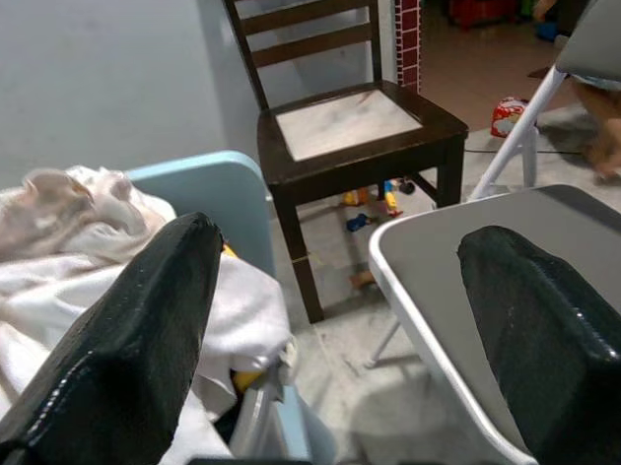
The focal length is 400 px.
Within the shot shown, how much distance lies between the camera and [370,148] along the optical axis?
0.795 meters

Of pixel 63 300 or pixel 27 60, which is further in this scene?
pixel 27 60

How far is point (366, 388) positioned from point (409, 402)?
0.097 meters

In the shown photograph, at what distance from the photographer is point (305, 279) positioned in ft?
3.056

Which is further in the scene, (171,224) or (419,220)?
(419,220)

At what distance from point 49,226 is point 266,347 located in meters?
0.151

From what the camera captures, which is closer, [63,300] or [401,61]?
[63,300]

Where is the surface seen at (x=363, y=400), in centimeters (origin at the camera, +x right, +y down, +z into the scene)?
(11.6, 36.9, 87.4)

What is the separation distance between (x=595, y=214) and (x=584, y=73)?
20.2cm

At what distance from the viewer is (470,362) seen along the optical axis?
408mm

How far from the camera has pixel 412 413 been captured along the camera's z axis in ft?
2.742

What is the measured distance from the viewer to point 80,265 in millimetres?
231

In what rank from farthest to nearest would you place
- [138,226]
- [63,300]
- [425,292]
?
[425,292], [138,226], [63,300]

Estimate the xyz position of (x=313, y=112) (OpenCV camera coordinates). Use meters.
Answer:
(0.009, -0.291, 0.966)

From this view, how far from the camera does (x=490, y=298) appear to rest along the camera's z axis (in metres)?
0.089

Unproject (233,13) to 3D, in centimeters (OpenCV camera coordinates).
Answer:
(-18.6, -52.7, 94.6)

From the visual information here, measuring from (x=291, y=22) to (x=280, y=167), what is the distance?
1.396ft

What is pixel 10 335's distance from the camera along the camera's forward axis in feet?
0.600

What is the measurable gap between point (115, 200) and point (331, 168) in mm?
554

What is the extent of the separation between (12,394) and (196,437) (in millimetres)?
84

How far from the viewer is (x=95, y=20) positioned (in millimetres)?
944

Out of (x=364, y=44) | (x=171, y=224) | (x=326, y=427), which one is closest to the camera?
(x=171, y=224)

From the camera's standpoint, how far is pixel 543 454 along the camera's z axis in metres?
0.071
